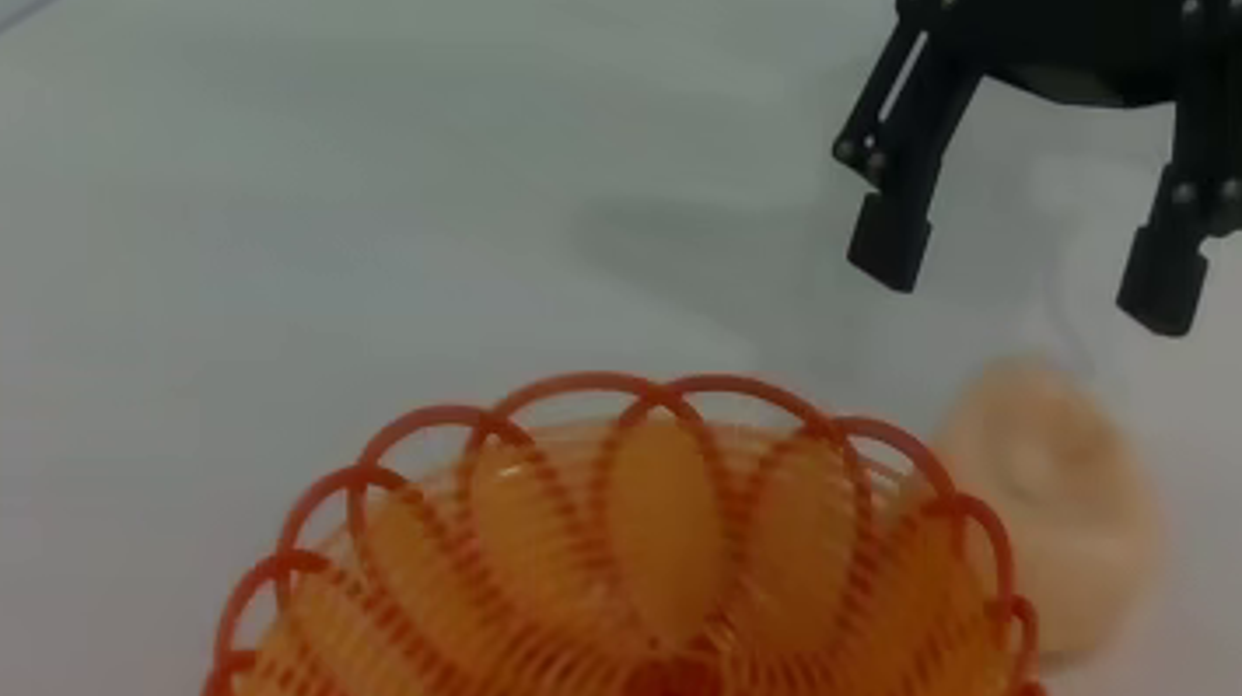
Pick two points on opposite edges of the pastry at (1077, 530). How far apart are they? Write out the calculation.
Physical span ≈ 5.9 cm
Edges: (990, 362), (1125, 623)
Apparent span = sqrt((1125 - 990)^2 + (623 - 362)^2) = 294 px
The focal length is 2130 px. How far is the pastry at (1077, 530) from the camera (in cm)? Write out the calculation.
Depth = focal length * physical span / apparent span = 2130 * 5.9 / 294 = 42.7 cm
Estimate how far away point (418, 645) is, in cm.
39.9
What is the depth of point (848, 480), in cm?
43.3
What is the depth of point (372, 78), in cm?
73.4
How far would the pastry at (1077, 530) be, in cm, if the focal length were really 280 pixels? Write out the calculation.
Depth = focal length * physical span / apparent span = 280 * 5.9 / 294 = 5.6 cm
